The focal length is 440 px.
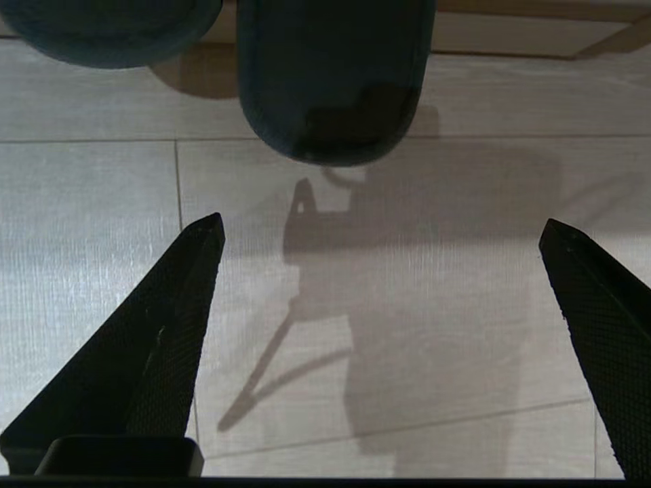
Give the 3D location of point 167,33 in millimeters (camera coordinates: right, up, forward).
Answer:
(-53, 71, 151)

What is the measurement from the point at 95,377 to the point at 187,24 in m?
0.12

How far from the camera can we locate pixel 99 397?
0.237 ft

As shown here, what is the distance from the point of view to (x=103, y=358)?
0.08 m

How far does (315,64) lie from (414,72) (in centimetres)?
3.9

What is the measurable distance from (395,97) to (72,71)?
0.18 m

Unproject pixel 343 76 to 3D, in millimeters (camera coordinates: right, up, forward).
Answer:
(7, 62, 160)

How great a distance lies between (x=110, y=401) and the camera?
71 millimetres

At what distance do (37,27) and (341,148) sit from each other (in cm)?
10.5

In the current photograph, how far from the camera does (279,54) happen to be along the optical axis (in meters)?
0.15

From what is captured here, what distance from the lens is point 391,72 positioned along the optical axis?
0.16 metres

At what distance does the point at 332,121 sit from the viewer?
0.535 feet

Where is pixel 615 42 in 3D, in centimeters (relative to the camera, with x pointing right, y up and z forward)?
(19.3, 13.5, 27.7)

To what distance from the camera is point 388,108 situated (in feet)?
0.55

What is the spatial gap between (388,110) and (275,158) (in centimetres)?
11.1

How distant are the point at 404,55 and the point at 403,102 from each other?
1.7 centimetres

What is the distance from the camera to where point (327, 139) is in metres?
0.16

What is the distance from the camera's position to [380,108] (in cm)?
16.5
